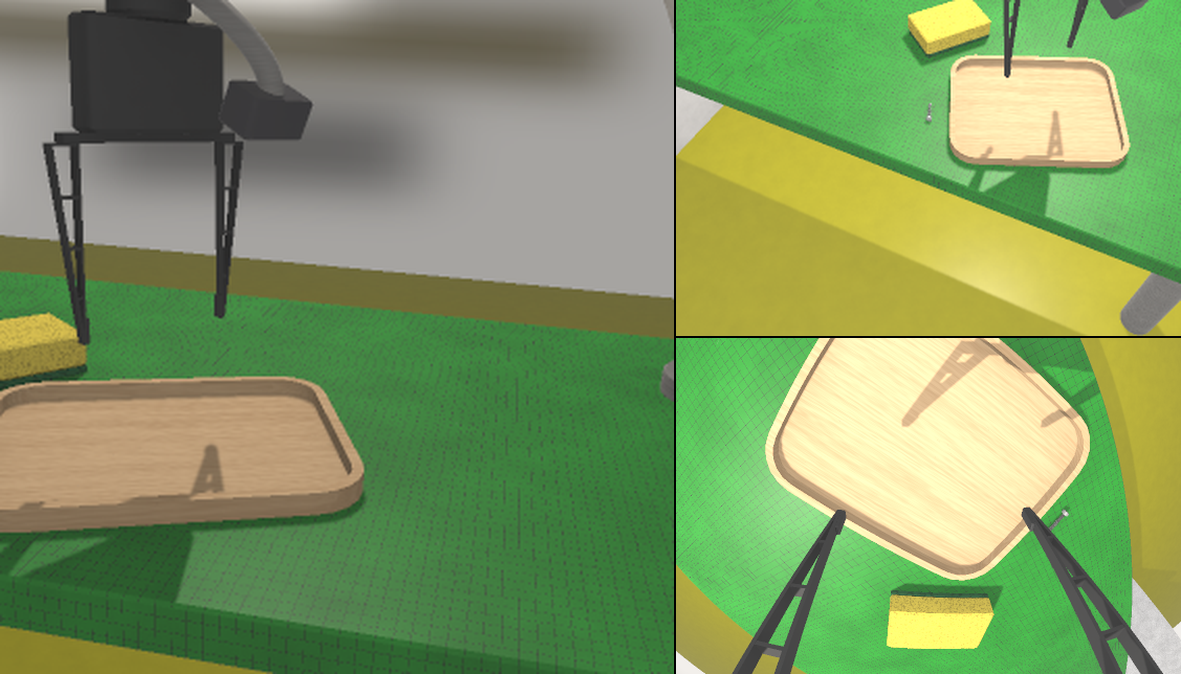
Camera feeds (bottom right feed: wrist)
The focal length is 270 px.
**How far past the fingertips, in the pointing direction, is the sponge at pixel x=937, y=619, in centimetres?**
3.8

